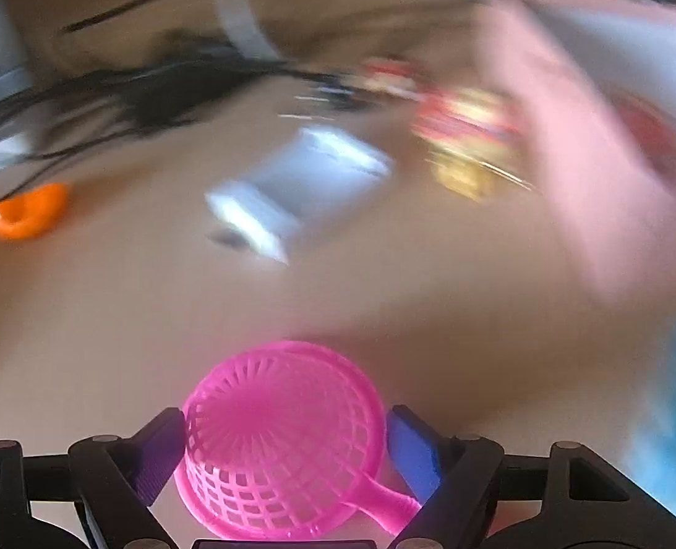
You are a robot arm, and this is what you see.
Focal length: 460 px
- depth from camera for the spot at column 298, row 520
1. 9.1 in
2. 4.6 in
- 2. 4.6 in
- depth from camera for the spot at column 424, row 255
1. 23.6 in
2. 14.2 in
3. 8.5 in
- 3. 8.5 in
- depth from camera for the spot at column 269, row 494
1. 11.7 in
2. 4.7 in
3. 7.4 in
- 2. 4.7 in
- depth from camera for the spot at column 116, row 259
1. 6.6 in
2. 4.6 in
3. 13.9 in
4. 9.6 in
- 4. 9.6 in
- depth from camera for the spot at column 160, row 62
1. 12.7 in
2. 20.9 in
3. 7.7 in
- 1. 12.7 in
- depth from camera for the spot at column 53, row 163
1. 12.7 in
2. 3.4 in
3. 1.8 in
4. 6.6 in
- 1. 12.7 in
